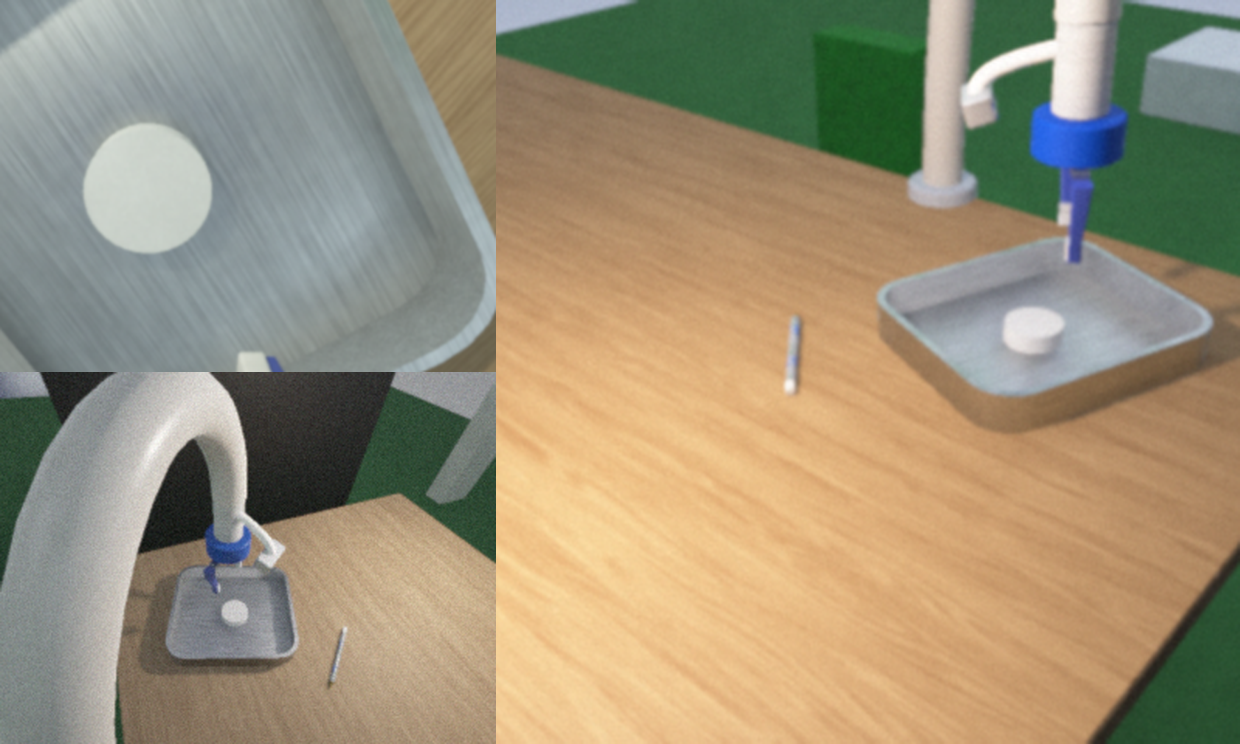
how much behind the tray @ (87, 46) is the spot at (437, 318)
Answer: It's 45 millimetres deeper.
Using depth, how far is the cap @ (148, 189) from the tray @ (87, 46)?
Answer: I get 70 millimetres.
Range to the spot at (372, 265)?
Answer: Looks like 259 millimetres.
Seen from the camera, which is farther off, the spot at (298, 237) or the spot at (419, 75)?
Answer: The spot at (298, 237) is further.
In this picture, how far from the camera is the cap @ (148, 189)?
Answer: Approximately 206 millimetres.
Please tell me the depth of the spot at (230, 245) as seen from the camera.
Answer: Somewhere near 241 millimetres.
